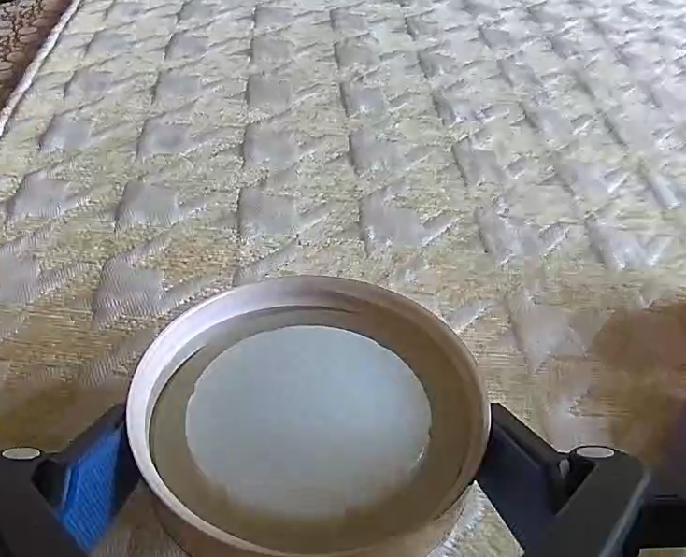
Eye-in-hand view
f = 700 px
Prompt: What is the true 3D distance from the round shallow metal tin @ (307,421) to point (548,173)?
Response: 188 mm

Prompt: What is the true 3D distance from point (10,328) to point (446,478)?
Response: 142 mm

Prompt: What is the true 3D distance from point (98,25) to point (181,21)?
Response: 48 mm

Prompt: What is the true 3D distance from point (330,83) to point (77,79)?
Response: 123 mm

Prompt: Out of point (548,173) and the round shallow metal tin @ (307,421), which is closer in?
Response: The round shallow metal tin @ (307,421)

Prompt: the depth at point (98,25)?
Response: 356 mm

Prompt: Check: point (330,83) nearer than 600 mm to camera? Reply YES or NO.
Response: YES

